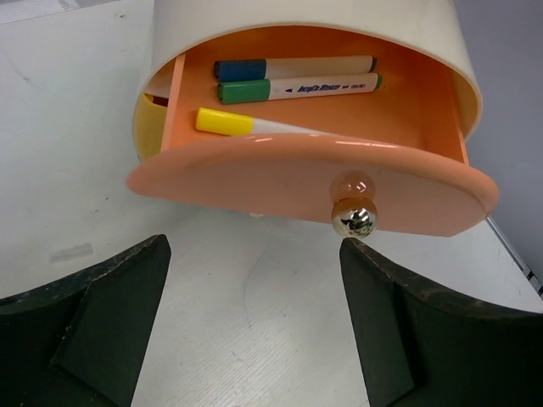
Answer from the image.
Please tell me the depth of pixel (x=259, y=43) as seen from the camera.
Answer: It's roughly 20.4 centimeters from the lens.
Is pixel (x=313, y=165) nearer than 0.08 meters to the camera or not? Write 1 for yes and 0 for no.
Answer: 0
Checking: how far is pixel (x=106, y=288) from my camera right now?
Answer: The camera is 9.2 centimeters from pixel (x=106, y=288).
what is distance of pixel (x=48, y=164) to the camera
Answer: I'd say 31.7 centimeters.
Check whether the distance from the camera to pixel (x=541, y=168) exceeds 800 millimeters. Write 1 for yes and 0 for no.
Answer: 0
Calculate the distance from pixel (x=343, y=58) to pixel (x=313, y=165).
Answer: 11.5 centimeters
